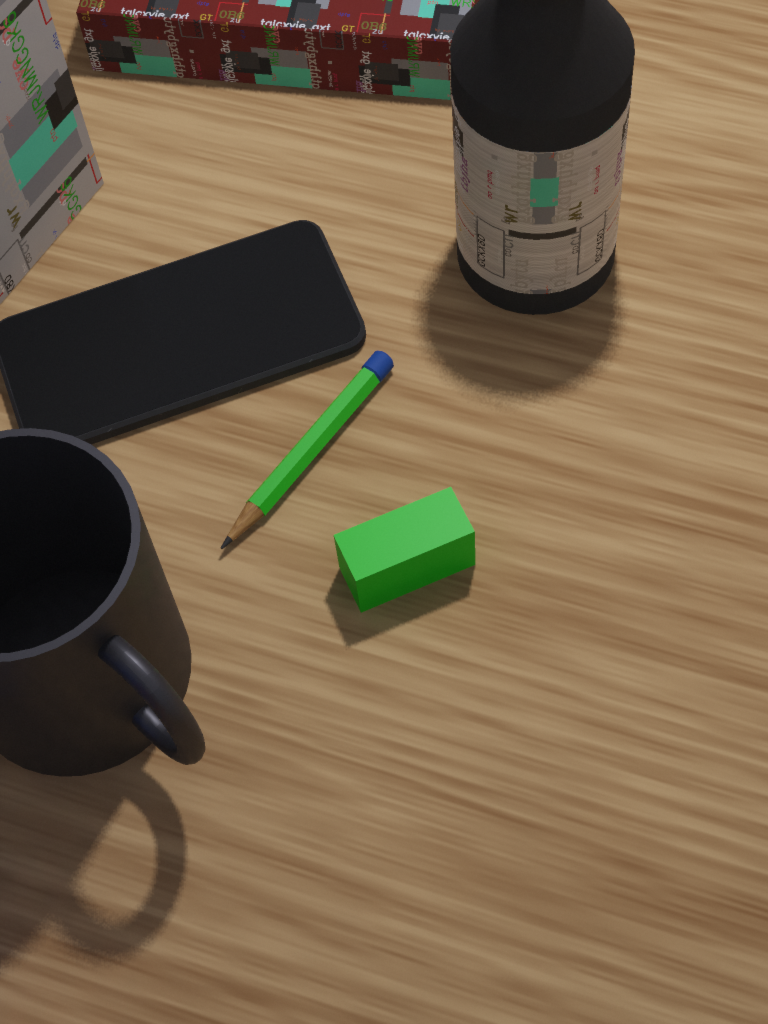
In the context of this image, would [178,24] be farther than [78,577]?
Yes

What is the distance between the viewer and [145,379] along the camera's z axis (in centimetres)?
71.1

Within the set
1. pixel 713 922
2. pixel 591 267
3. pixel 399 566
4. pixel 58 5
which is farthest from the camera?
pixel 58 5

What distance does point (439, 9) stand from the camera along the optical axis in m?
0.760

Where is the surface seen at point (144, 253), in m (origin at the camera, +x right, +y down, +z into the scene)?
(-0.106, -0.115, 0.753)

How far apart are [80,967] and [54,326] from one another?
0.273m

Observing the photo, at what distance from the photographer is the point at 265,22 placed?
0.762 meters

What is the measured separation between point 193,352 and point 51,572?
0.114 meters

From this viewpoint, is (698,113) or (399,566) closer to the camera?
(399,566)

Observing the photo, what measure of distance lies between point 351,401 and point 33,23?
0.643ft

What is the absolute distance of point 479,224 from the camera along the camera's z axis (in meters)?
0.687

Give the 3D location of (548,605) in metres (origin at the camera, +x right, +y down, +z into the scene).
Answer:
(0.064, 0.036, 0.659)

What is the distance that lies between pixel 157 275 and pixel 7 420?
0.297ft

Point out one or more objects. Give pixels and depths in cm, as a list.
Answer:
- mug (60,587): 67.1 cm
- phone (180,335): 72.0 cm

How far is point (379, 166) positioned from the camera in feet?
2.521

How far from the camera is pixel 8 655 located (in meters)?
0.544

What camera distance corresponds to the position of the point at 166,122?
2.587ft

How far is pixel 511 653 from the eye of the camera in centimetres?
65.0
